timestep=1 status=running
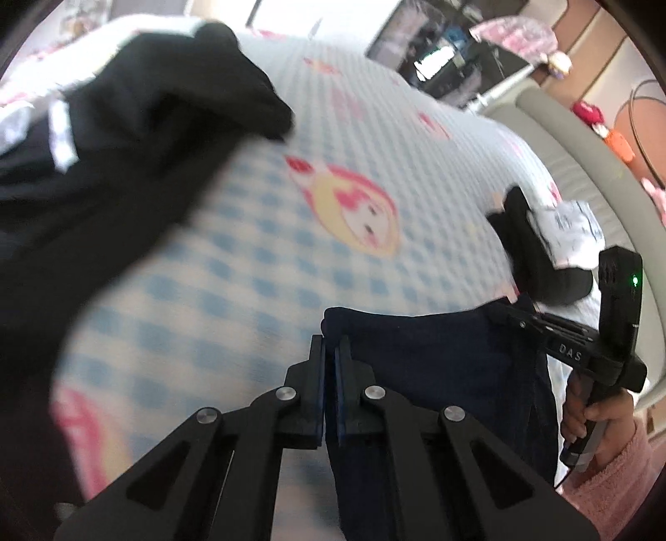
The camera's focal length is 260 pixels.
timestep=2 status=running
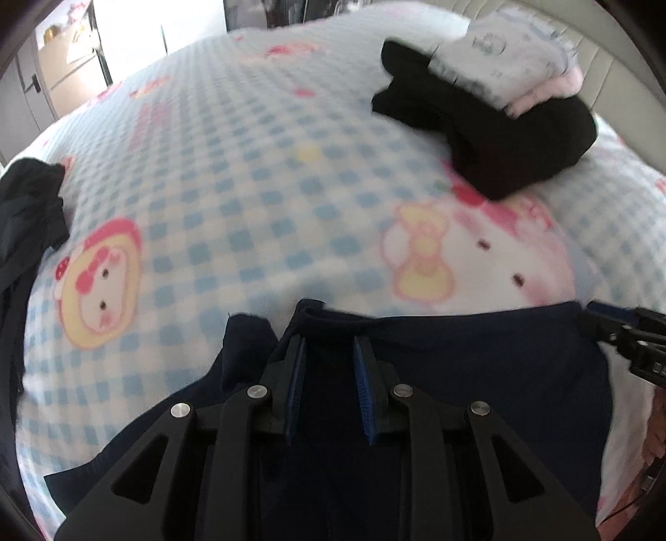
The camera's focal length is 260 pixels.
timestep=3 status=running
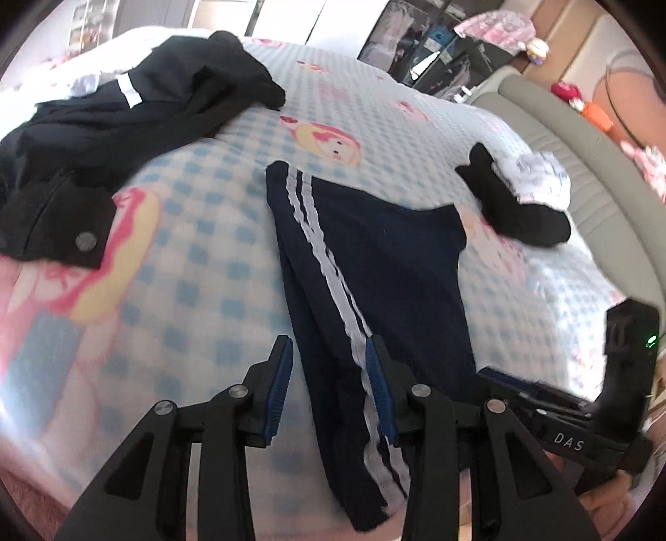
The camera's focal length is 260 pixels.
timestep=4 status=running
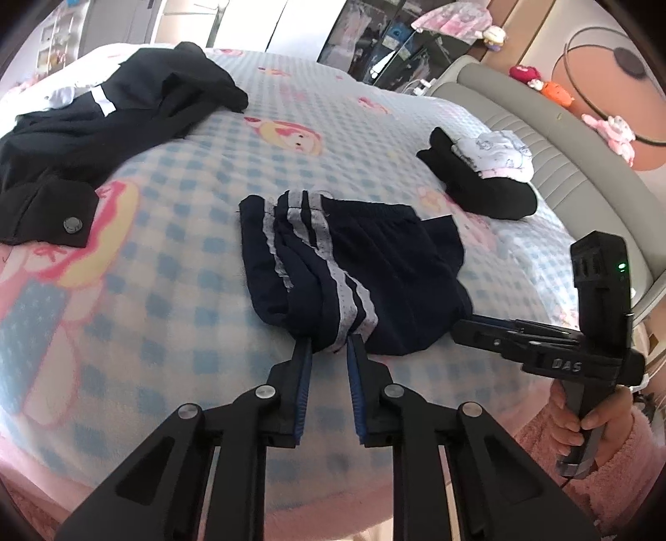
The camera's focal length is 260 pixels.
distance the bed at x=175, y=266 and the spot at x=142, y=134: 7.3 in.
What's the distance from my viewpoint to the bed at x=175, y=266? 5.4 in.
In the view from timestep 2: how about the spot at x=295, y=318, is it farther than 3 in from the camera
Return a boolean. True
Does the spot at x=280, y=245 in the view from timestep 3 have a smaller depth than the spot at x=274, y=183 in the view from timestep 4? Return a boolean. True
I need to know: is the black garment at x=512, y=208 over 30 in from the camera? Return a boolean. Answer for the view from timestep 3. False
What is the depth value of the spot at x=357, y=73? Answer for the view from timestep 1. 24.8 in.
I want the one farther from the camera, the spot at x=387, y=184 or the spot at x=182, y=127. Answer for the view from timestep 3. The spot at x=387, y=184.
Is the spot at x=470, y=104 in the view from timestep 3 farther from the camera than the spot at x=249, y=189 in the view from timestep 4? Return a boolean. True
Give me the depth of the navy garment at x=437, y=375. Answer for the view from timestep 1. 6.2 in.
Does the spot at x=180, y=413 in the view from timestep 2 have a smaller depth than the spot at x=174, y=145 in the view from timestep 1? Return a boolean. True
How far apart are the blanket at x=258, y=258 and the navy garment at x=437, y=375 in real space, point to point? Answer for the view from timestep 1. 5.8 in.
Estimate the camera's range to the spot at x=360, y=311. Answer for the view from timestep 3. 6.6 in.
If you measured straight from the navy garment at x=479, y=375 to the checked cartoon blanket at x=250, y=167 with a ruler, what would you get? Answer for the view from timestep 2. 8.6 in.
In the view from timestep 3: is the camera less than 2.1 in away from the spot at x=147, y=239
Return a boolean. False
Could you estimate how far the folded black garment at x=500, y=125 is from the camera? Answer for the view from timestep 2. 6.2 in.
